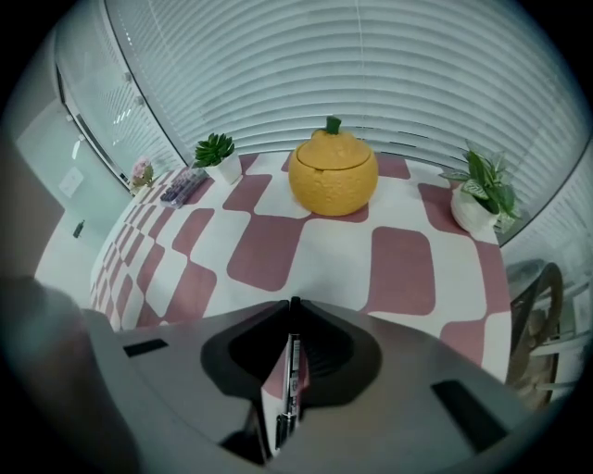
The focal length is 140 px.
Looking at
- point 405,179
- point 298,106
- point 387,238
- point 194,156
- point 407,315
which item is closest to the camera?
point 407,315

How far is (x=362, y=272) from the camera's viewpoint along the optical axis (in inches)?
4.48

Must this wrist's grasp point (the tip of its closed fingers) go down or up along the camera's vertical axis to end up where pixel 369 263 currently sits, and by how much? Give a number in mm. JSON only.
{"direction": "up", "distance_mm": 27}

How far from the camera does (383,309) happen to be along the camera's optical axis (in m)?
0.094

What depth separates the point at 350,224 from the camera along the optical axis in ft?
0.465

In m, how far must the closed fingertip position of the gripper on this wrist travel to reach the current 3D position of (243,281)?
0.053

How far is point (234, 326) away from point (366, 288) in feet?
0.331

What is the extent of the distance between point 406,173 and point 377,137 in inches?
3.42

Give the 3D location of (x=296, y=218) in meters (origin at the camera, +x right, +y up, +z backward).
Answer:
(0.000, 0.019, -0.160)

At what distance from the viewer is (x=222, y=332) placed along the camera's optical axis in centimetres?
6.0

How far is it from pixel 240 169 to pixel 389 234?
255mm

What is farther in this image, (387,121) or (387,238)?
(387,121)

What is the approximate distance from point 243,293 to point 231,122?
34.8 centimetres

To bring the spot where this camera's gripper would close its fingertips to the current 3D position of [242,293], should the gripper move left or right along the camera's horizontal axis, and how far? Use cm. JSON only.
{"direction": "left", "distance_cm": 4.6}

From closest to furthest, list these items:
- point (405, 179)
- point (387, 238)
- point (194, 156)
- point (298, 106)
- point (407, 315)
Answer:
point (407, 315) → point (387, 238) → point (405, 179) → point (298, 106) → point (194, 156)

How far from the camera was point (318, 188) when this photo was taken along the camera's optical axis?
0.396 ft

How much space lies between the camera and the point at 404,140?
7.04 inches

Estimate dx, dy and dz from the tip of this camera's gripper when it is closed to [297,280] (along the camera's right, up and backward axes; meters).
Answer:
(0.008, 0.012, -0.015)

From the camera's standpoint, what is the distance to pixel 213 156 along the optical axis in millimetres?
186

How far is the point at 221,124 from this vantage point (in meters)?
0.256

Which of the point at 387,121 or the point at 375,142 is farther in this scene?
the point at 375,142

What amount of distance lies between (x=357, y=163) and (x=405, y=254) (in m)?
0.095

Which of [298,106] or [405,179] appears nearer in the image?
[405,179]

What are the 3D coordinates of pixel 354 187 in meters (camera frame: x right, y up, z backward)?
(0.050, 0.042, -0.115)

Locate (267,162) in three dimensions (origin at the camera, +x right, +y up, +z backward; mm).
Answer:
(-57, 138, -248)

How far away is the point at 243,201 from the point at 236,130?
8.32 inches

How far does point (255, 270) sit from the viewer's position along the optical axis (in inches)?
5.30
